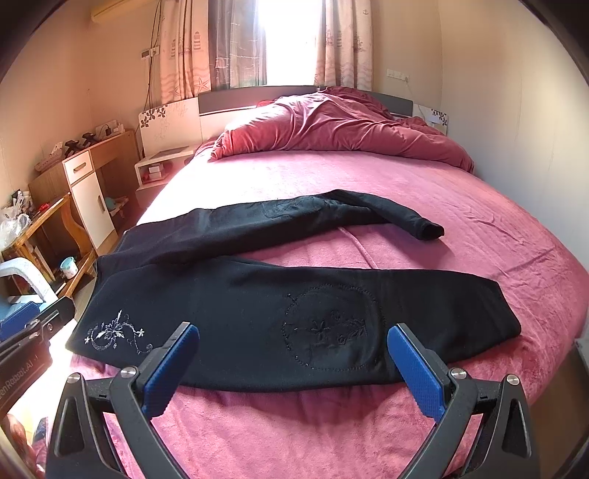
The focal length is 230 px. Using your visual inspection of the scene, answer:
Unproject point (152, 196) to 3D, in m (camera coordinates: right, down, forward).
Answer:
(-1.067, -0.467, 1.452)

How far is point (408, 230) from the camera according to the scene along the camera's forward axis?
41.8 cm

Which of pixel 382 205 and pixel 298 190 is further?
pixel 298 190

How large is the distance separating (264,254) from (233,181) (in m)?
0.435

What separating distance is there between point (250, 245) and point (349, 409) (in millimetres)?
306

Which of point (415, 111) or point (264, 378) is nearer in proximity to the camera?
point (264, 378)

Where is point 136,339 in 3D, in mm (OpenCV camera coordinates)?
(-227, 119, 258)

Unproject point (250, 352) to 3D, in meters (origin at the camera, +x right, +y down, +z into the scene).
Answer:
(-0.051, 0.117, 0.261)

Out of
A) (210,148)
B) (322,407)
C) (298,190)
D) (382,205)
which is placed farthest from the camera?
(210,148)

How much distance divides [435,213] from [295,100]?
1.028 m

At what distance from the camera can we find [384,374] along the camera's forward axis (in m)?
0.226

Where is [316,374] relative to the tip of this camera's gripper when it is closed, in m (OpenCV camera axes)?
(0.027, 0.099, 0.107)

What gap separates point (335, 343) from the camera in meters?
0.270

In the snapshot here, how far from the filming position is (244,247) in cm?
39.8

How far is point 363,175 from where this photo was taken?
0.761m

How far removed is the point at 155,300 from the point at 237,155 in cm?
91.5

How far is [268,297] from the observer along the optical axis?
32.2 centimetres

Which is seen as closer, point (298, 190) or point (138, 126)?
point (298, 190)

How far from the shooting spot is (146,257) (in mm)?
368

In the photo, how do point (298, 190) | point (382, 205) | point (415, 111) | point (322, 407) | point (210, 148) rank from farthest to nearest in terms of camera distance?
point (415, 111) > point (210, 148) > point (298, 190) > point (382, 205) > point (322, 407)

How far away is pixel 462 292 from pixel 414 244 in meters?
0.154

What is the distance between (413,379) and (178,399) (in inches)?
10.23

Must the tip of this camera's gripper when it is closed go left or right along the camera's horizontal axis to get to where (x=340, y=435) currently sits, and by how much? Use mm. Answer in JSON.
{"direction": "right", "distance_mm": 51}

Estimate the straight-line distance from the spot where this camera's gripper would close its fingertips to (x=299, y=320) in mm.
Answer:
172

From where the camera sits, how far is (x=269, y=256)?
39.5 centimetres

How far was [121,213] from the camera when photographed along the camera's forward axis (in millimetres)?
1474

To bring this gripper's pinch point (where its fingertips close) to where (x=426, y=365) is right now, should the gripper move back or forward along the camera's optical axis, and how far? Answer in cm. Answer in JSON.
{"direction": "back", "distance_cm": 5.7}
